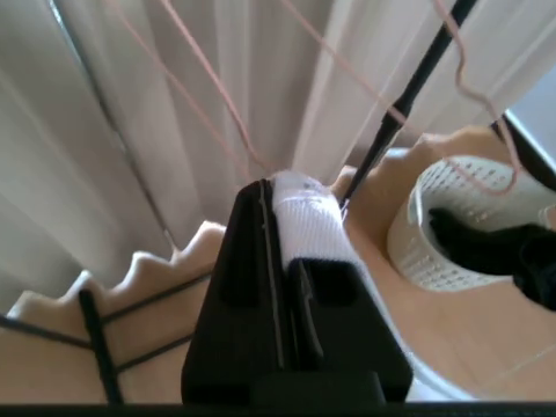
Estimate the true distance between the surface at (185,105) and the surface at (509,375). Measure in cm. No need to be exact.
128
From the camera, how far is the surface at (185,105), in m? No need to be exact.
0.73
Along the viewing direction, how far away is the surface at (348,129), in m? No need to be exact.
1.12
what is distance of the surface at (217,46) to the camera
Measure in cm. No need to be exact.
58
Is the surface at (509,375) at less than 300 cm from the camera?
Yes
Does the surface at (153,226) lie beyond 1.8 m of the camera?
No
